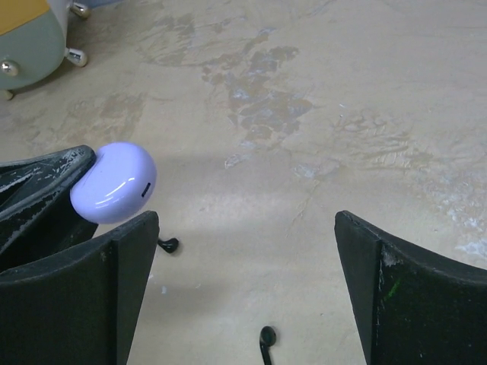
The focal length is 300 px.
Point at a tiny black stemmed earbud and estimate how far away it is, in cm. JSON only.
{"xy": [268, 338], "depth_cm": 24.3}
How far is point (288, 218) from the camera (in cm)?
28.6
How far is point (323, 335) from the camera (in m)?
0.24
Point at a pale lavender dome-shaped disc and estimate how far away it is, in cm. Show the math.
Location: (116, 188)
Opposite edges: (91, 221), (141, 147)
Apparent size = √((141 − 91)² + (221 − 147)²) = 89 px
Physical size ≈ 4.9 cm
Depth = focal length × physical size ÷ apparent size = 300 × 4.9 ÷ 89 = 16.5 cm
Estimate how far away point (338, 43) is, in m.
0.35
